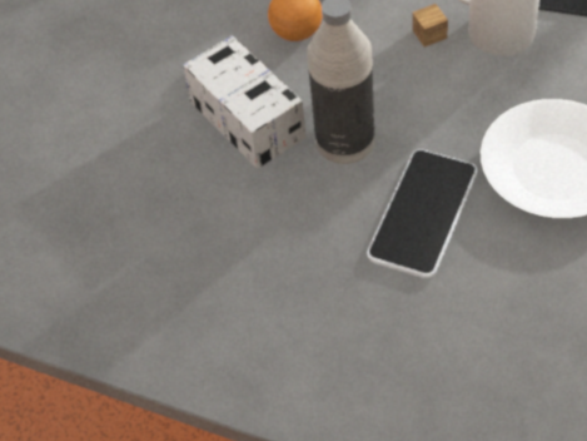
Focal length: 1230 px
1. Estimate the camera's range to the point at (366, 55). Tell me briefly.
The point at (366, 55) appears at a camera distance of 4.2 ft.
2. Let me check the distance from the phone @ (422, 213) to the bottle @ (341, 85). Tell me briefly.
The real-world distance between the phone @ (422, 213) and the bottle @ (341, 85) is approximately 0.5 ft.
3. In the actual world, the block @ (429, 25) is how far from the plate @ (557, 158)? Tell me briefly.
The real-world distance between the block @ (429, 25) and the plate @ (557, 158) is approximately 0.8 ft.
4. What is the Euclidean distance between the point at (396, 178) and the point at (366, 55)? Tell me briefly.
Straight-line distance, the point at (396, 178) to the point at (366, 55): 0.5 ft.
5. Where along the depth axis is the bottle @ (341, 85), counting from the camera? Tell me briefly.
The distance from the camera to the bottle @ (341, 85) is 4.2 ft.
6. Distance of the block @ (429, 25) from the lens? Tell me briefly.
Along the camera's viewing axis, the block @ (429, 25) is 4.8 ft out.
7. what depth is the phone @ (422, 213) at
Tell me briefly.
The phone @ (422, 213) sits 4.3 ft from the camera.
